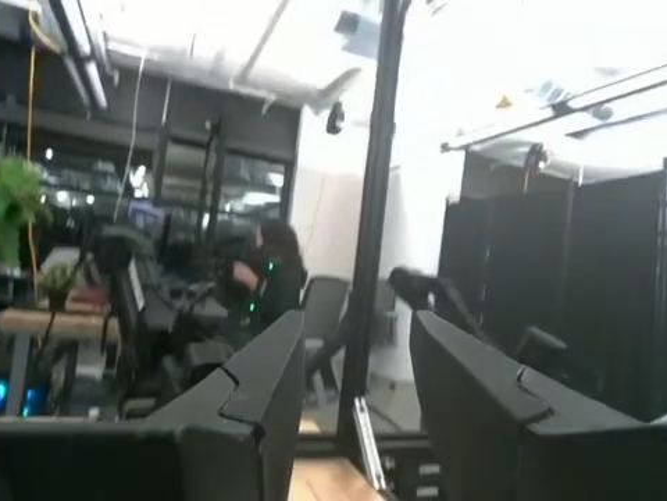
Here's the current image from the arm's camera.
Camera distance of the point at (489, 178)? ~4.03m
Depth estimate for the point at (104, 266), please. ~0.77m
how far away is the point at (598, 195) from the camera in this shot ~2.13m
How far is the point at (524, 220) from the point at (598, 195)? ~0.45m
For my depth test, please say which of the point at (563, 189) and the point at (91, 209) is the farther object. the point at (91, 209)
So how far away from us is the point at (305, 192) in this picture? ~4.57m
